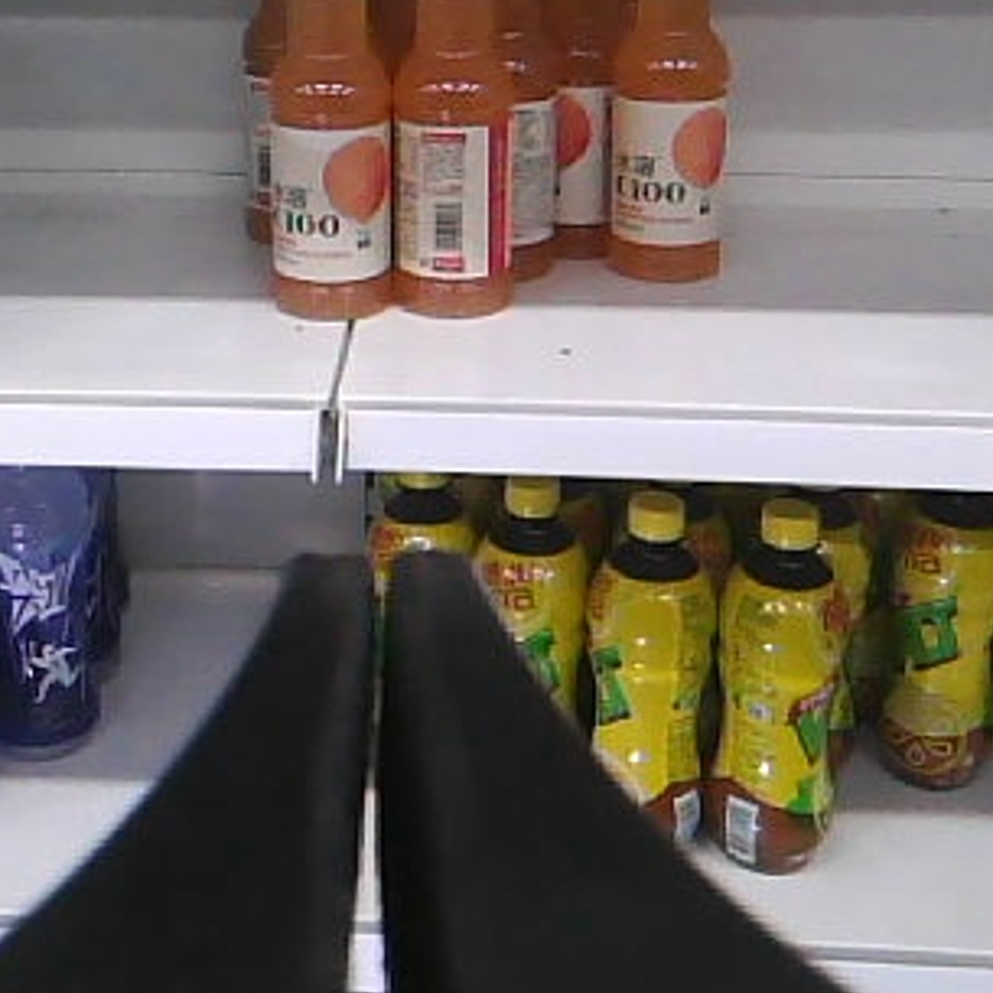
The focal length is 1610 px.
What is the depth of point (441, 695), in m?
0.094
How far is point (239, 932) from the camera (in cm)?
7.0
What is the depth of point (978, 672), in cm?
92.6
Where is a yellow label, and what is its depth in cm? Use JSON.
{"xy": [649, 626], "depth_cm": 84.9}
